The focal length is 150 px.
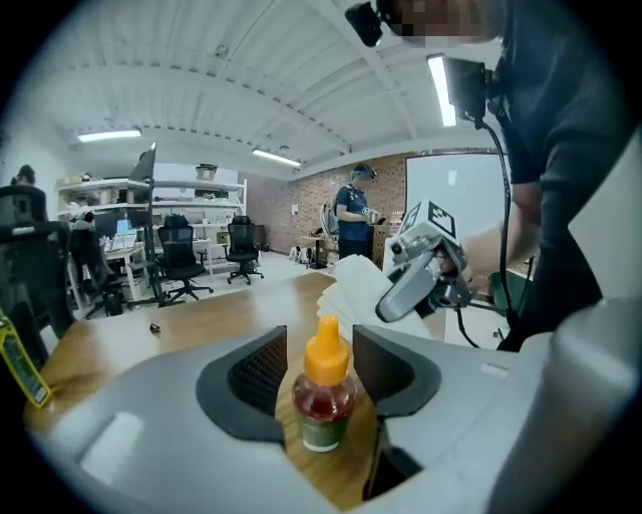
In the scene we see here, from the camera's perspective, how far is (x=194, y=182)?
2.137 m

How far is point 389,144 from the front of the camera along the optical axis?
2.567 metres

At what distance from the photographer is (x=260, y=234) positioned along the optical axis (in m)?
5.495

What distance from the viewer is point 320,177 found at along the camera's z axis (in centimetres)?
375.9

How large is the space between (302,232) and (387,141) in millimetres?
3113

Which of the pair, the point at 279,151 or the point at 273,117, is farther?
the point at 279,151

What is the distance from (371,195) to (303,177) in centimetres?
218.3

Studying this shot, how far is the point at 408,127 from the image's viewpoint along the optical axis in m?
1.880

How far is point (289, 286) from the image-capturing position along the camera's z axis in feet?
1.851

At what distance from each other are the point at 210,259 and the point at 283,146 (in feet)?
8.127

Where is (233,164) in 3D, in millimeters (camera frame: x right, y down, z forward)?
(-2125, -2171, 3069)

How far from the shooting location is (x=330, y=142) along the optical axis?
8.754 ft

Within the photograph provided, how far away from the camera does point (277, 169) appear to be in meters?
3.924

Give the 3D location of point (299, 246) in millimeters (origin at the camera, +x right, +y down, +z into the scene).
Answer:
(-581, -190, 4076)

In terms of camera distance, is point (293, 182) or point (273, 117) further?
point (293, 182)

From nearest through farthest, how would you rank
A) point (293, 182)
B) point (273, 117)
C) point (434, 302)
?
point (434, 302) < point (273, 117) < point (293, 182)

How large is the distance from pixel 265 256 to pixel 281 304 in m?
4.493
